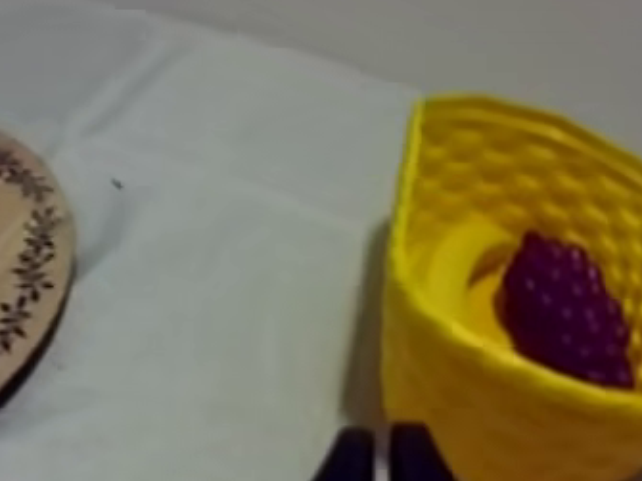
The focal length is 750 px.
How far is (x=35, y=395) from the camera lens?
1.093 feet

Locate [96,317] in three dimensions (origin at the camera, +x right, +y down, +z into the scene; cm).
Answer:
(-11.8, 3.9, 37.9)

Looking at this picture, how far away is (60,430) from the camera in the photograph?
0.323m

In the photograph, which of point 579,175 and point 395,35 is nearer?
point 579,175

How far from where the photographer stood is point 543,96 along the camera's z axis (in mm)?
637

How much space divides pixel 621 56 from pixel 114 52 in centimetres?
43.3

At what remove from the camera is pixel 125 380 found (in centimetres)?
35.3

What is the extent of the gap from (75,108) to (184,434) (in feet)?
0.937

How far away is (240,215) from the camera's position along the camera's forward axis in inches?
18.29

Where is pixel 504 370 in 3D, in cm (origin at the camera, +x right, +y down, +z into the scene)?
(6.6, 4.7, 26.2)

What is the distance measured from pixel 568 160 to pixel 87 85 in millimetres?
356

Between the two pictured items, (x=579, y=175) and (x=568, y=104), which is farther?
(x=568, y=104)

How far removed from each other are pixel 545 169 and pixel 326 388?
0.647 ft

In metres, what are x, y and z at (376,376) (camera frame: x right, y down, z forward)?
(0.029, 0.072, 0.388)

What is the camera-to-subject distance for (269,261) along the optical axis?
0.440 m

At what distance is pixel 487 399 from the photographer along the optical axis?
0.276 metres

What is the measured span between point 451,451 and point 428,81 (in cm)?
41.3

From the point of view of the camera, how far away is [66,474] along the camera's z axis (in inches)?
12.07

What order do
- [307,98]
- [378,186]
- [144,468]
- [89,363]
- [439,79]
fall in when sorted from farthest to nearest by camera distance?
[439,79] → [307,98] → [378,186] → [89,363] → [144,468]

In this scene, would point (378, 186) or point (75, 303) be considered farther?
point (378, 186)

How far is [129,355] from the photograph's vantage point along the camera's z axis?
0.365 metres

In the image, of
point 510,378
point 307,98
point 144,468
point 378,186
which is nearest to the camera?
point 510,378

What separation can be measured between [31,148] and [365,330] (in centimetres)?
25.6
